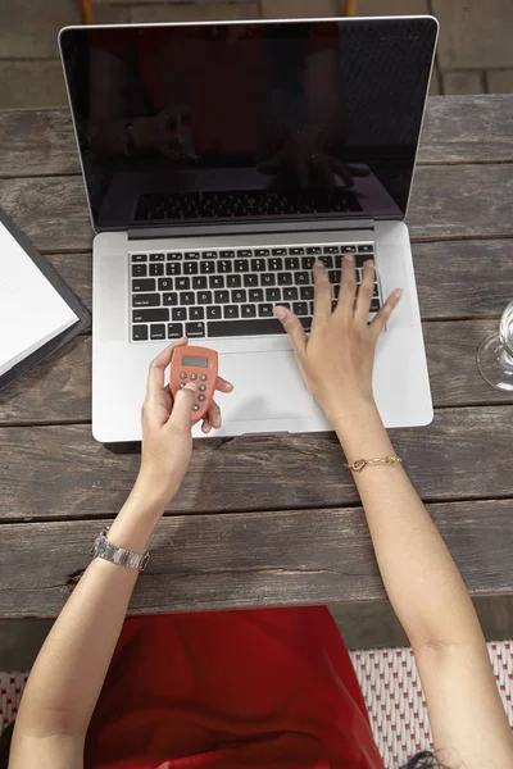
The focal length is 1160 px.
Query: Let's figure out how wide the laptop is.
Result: approx. 0.33 metres
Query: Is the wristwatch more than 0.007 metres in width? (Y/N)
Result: Y
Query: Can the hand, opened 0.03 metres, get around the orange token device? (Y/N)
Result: N
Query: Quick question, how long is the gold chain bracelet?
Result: approx. 0.06 metres
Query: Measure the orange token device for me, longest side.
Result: approx. 0.07 metres
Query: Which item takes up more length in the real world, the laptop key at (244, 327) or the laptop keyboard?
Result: the laptop keyboard
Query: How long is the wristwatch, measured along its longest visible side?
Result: approx. 0.06 metres
